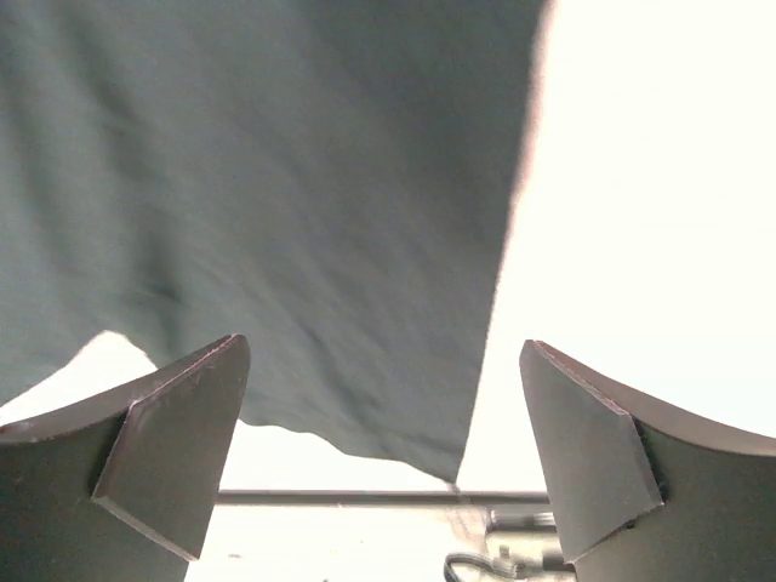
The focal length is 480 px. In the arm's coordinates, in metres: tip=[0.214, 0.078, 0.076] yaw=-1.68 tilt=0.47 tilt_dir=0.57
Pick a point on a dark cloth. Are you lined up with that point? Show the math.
Dark cloth: pixel (284, 175)
Spot straight below the gripper: (429, 262)
Offset right in the image ≈ -0.063 m
Offset up in the image ≈ 0.032 m
Image right, in the arm's axes = (cos(yaw), sin(yaw)) = (cos(-1.68), sin(-1.68)) = (-0.109, -0.994)
Image up, in the arm's axes = (-sin(yaw), cos(yaw)) = (0.994, -0.109)
Move = offset right * image right + offset up * image up = -0.063 * (-0.109, -0.994) + 0.032 * (0.994, -0.109) = (0.039, 0.059) m
Target = tip + move = (0.214, 0.078) + (0.039, 0.059) = (0.253, 0.137) m
Length of the move = sqrt(0.039^2 + 0.059^2) = 0.071 m
Lined up (within 0.02 m)? 0.071 >= 0.02, so no
